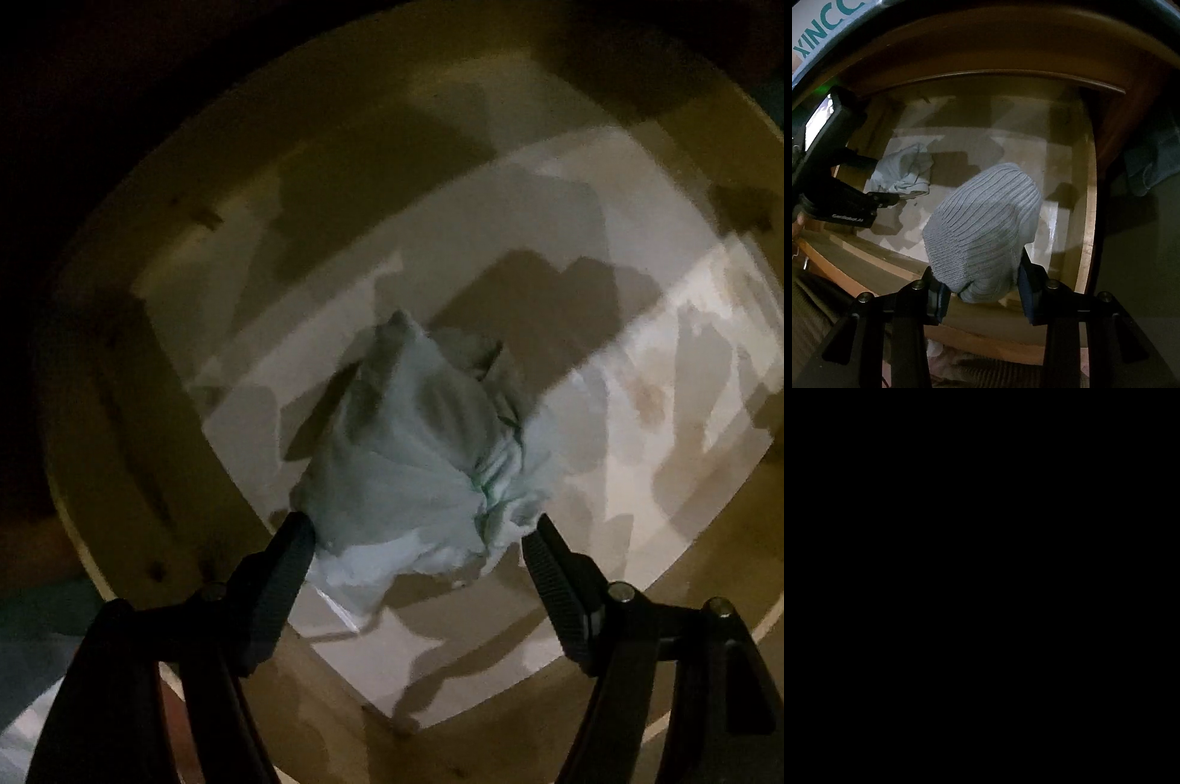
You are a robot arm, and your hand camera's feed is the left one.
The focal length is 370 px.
Estimate, in the real 3D scene, the distance from the surface at (570,678) to the crumpled pale underwear at (416,441). (in mm)

128 millimetres

Is the camera more than 150 millimetres away from the crumpled pale underwear at (416,441)? Write 1 for yes and 0 for no.

0

Need the closer of the surface at (424,527) and the surface at (127,437) to the camera.

The surface at (424,527)

What distance is the drawer at (121,374) from the camera at (mm)?

141 millimetres

From where this photo was taken, how far away is the surface at (671,440) (mm)?

116 millimetres

